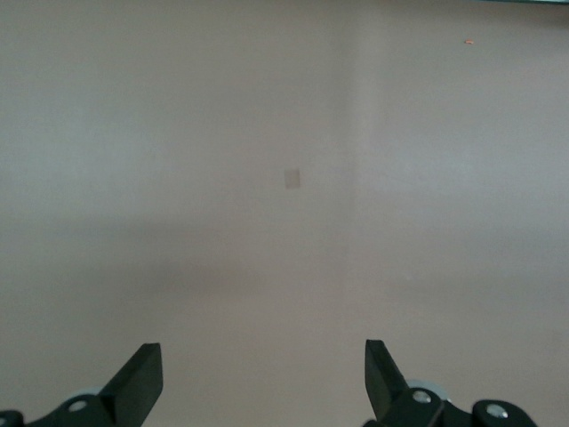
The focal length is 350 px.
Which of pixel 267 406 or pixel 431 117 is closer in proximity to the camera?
pixel 431 117

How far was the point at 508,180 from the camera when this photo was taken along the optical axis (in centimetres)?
54.4

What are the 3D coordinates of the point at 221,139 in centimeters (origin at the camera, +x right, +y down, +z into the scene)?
(-10.2, -12.2, 53.7)

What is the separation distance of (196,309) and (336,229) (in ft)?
0.856

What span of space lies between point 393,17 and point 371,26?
0.037m

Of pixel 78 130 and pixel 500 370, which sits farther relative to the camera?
pixel 500 370

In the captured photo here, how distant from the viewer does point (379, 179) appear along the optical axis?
0.543 metres

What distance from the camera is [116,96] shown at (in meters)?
0.530

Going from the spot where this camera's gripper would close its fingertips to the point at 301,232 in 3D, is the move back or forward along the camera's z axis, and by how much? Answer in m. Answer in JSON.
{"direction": "forward", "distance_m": 0.385}

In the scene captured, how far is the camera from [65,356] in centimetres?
56.4

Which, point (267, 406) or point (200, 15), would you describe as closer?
point (200, 15)

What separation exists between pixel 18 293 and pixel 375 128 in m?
0.632

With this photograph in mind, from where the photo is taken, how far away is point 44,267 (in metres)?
0.551

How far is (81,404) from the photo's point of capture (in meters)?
0.103

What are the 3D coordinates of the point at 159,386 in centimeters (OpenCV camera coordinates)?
(-5.5, 7.3, 14.8)

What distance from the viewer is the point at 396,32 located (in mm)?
525

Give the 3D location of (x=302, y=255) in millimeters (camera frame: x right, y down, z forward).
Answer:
(25, 61, 553)

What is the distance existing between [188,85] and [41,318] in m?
0.446

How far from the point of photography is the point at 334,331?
1.848ft

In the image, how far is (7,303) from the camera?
0.556 meters

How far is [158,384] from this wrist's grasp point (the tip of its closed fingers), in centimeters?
4.9

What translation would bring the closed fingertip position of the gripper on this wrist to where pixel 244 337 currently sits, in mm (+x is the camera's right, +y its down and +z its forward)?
(-60, 135, 399)

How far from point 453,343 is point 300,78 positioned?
0.496 metres

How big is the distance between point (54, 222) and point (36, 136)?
137 millimetres

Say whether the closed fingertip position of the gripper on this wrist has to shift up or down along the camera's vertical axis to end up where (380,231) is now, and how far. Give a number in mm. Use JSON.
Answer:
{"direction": "up", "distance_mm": 39}
